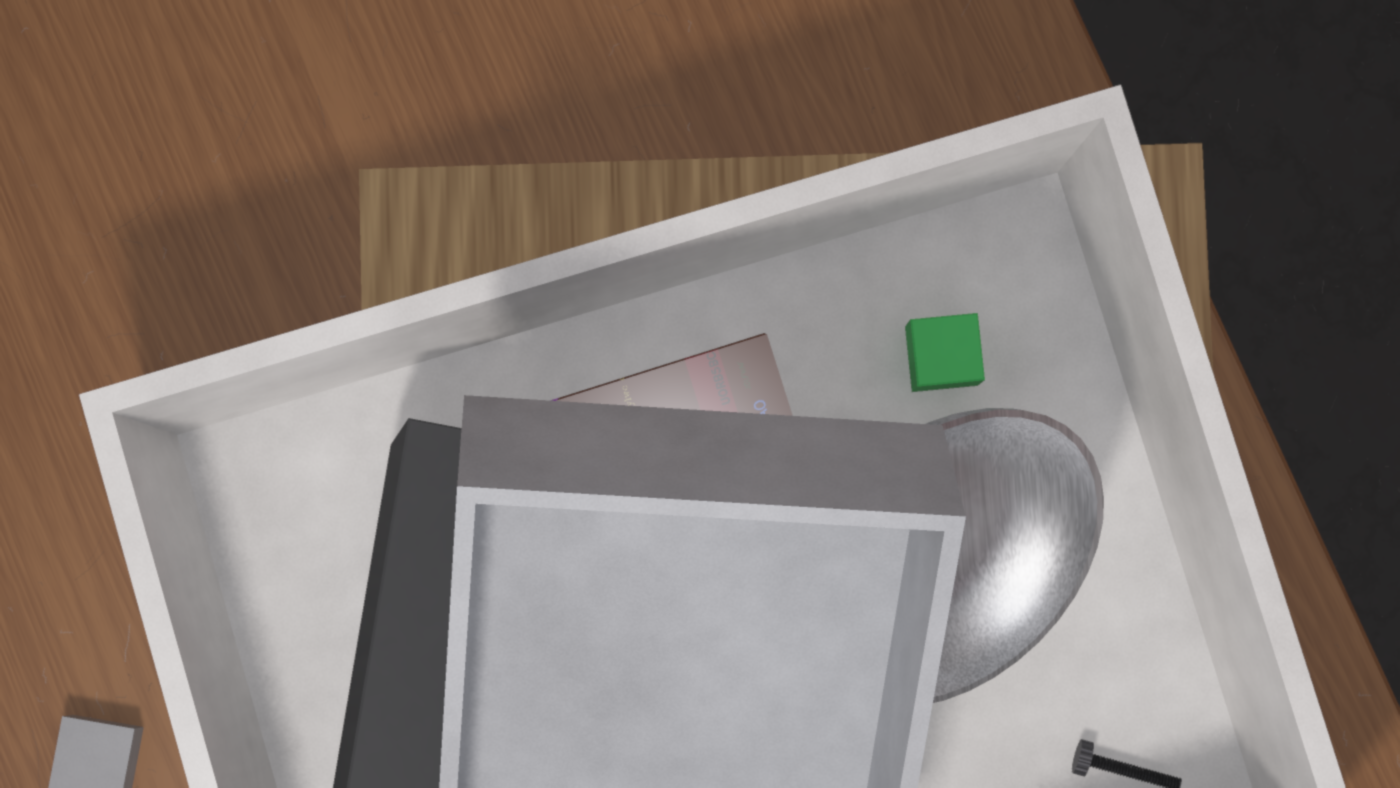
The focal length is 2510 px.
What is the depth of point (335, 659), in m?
1.03
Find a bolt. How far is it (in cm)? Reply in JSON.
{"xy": [1118, 767], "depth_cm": 101.5}
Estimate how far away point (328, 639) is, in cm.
102.7
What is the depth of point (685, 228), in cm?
92.4
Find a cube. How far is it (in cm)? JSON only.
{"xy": [944, 352], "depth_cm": 101.1}
